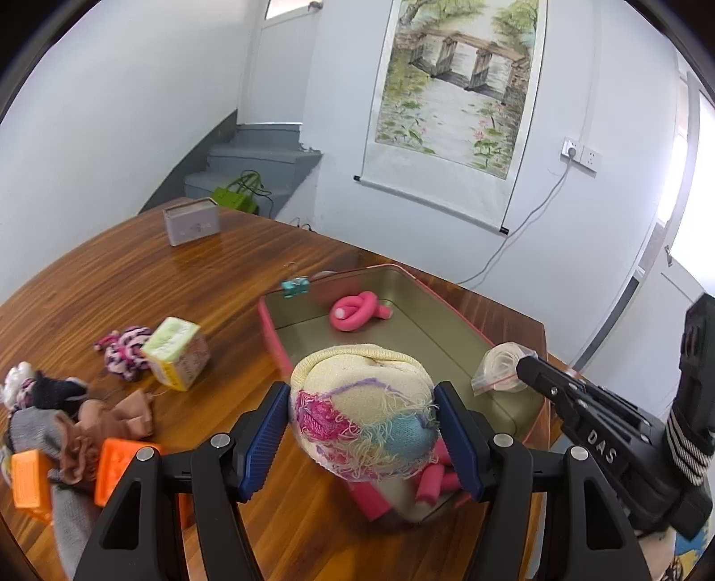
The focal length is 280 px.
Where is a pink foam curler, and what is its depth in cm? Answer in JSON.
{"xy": [358, 311], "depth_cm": 30.0}
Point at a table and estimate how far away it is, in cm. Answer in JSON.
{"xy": [224, 268], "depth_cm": 38.6}
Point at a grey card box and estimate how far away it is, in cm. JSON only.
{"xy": [192, 221], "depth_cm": 42.5}
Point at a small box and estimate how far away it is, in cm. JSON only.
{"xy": [177, 360], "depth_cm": 20.0}
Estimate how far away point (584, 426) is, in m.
0.09
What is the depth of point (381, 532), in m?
0.16
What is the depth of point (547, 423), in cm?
24.3
